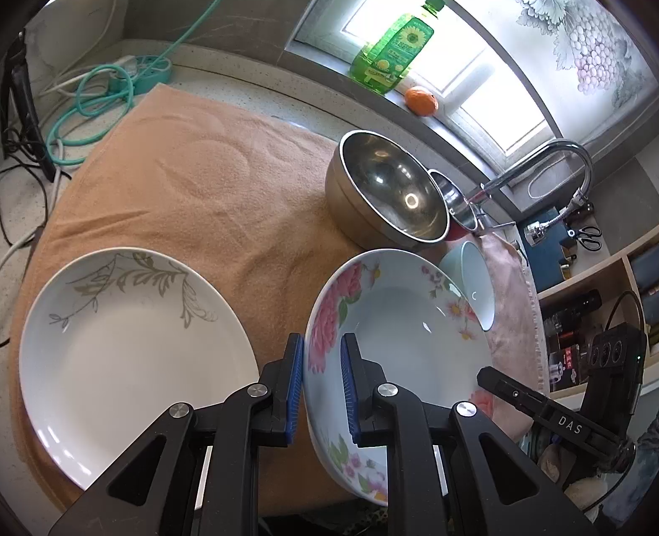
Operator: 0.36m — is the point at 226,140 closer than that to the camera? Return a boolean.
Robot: True
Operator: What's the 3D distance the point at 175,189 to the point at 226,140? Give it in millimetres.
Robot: 91
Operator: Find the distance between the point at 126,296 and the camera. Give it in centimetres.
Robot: 14.2
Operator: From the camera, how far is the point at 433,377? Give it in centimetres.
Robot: 18.8
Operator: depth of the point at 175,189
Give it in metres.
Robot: 0.197
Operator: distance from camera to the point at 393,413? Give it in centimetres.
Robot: 6.7
